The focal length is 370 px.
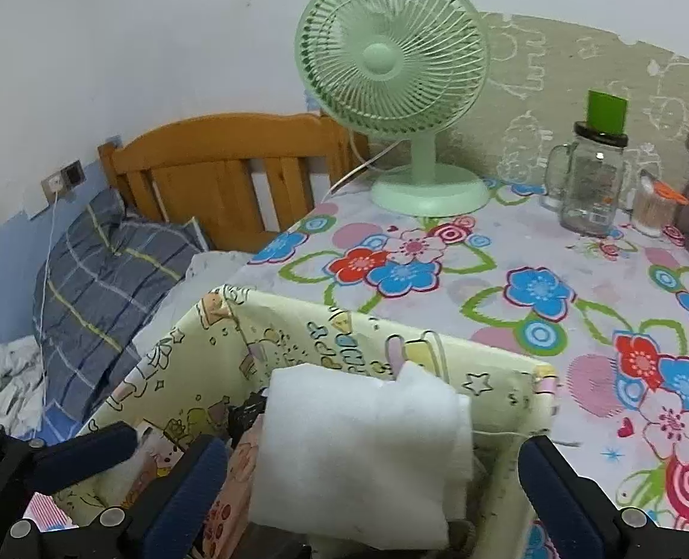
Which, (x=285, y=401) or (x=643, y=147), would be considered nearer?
(x=285, y=401)

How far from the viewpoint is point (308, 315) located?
19.4cm

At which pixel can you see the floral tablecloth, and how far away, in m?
[645, 345], 0.252 m

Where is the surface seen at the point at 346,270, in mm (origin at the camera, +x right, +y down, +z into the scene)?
(2, -10, 397)

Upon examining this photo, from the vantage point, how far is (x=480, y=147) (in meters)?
0.562

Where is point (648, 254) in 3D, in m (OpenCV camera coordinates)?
(0.392, -0.051, 0.366)

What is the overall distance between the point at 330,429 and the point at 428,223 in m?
0.365

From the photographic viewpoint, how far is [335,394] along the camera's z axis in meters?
0.151

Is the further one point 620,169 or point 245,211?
point 245,211

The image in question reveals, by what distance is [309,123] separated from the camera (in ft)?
2.121

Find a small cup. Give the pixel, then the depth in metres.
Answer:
(651,209), 0.384 metres

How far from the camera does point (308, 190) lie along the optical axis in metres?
0.769

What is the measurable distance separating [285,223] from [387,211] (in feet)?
1.277

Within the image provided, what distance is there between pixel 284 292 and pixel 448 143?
400 mm

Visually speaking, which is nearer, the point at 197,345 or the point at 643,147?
the point at 197,345

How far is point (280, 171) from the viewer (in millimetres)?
754

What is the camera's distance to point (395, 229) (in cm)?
45.7

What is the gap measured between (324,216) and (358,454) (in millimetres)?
411

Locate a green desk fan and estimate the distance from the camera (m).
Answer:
(399, 98), 0.365 m

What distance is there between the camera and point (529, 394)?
14.3 cm

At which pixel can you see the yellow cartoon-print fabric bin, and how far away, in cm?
[314, 333], 19.7 cm
